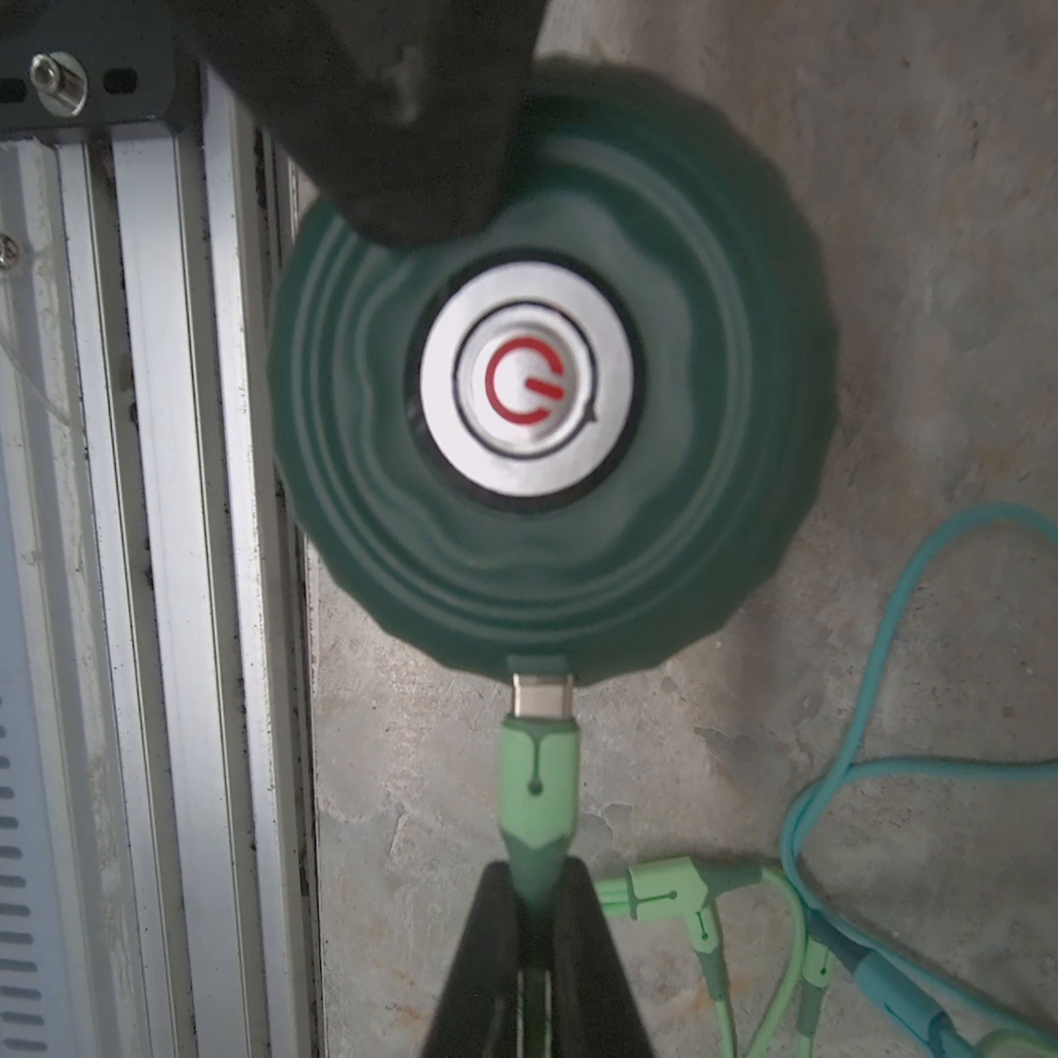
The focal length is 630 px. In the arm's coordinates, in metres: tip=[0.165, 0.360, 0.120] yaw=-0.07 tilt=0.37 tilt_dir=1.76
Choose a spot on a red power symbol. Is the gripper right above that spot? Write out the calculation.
Red power symbol: at (548, 389)
Going straight down, the gripper lands at: (566, 664)
Error right in the image ~ 0.003 m
Error up in the image ~ 0.067 m
Image right, in the arm's axes = (cos(yaw), sin(yaw)) = (cos(-0.07), sin(-0.07)) = (0.998, -0.070)
Image up, in the arm's axes = (-sin(yaw), cos(yaw)) = (0.070, 0.998)
Move = error right * image right + error up * image up = 0.003 * (0.998, -0.070) + 0.067 * (0.070, 0.998) = (0.008, 0.067) m
Target = tip + move = (0.165, 0.360) + (0.008, 0.067) = (0.173, 0.427) m
Distance to move = sqrt(0.008**2 + 0.067**2) = 0.067 m
Lined up (within 0.02 m)? 0.067 >= 0.02, so no
